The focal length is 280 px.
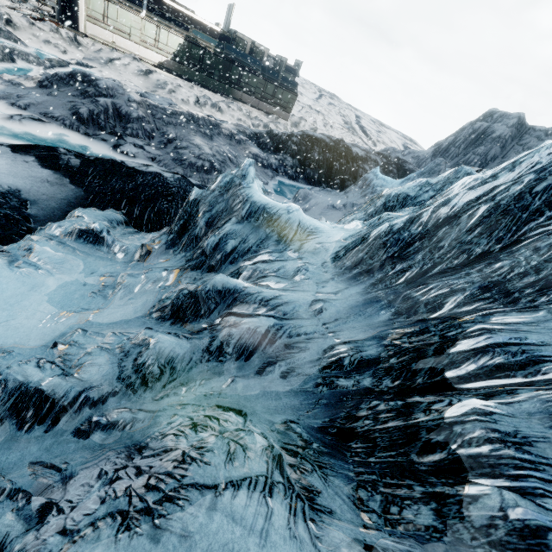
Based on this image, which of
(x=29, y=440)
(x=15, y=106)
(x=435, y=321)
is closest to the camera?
(x=435, y=321)

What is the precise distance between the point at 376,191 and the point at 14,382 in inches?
570

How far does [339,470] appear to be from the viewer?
1410 millimetres

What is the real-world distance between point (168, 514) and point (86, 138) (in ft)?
43.5

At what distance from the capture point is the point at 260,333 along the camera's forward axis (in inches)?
102

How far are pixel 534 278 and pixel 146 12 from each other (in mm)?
31166

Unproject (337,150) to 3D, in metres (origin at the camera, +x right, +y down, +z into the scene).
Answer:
(4.57, -9.30, 20.45)

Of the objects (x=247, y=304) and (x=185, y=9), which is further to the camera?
(x=185, y=9)

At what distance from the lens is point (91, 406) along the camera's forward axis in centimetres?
251

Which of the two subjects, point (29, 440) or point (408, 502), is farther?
point (29, 440)

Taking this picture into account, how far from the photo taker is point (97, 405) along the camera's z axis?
253 centimetres

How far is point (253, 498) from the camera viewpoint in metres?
1.14

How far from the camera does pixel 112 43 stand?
72.1 ft

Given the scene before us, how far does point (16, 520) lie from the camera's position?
1234 millimetres

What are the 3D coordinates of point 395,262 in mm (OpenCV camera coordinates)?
(1171, -131, 2705)

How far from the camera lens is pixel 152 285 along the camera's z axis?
3.91m

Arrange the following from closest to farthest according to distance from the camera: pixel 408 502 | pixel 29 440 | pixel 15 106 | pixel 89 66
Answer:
pixel 408 502 → pixel 29 440 → pixel 15 106 → pixel 89 66

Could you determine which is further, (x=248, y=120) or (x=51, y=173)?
(x=248, y=120)

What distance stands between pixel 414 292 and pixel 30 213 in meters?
7.63

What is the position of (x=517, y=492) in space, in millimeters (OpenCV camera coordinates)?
(877, 783, 1000)

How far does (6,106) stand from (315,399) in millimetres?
14601

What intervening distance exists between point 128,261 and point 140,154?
8266mm

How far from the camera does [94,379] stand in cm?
263
